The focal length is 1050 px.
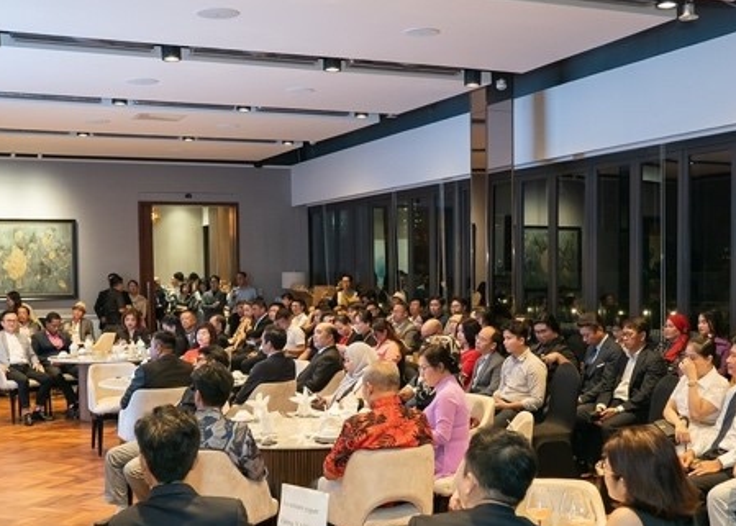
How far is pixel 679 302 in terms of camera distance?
9.54 metres

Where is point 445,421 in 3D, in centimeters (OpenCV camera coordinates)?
(42, 87, 567)

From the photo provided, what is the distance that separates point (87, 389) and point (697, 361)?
21.7 ft

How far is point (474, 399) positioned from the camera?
682cm

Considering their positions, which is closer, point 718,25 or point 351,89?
point 718,25

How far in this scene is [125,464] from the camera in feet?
21.0

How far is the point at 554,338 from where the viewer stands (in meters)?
9.02

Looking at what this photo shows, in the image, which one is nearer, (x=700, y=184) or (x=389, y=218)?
(x=700, y=184)

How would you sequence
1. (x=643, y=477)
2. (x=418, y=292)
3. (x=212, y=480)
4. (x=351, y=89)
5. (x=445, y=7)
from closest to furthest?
(x=643, y=477), (x=212, y=480), (x=445, y=7), (x=351, y=89), (x=418, y=292)

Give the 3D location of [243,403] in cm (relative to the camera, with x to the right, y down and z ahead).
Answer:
(-90, 102, 747)

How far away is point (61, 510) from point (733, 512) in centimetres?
445

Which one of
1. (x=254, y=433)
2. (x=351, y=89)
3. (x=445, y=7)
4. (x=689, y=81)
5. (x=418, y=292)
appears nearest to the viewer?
(x=254, y=433)

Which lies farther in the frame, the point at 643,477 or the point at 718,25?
the point at 718,25

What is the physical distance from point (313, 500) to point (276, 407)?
4578 mm

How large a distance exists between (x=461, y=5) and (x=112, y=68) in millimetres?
3684

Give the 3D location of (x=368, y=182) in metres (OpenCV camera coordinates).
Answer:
(0.00, -1.15, 15.22)

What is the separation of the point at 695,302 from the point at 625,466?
6966mm

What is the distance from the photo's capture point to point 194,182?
1836 cm

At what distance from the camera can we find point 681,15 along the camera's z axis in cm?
810

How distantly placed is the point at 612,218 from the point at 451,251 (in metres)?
3.29

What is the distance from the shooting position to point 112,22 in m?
8.03

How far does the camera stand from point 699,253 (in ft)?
30.8

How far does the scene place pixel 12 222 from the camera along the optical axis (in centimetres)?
1715
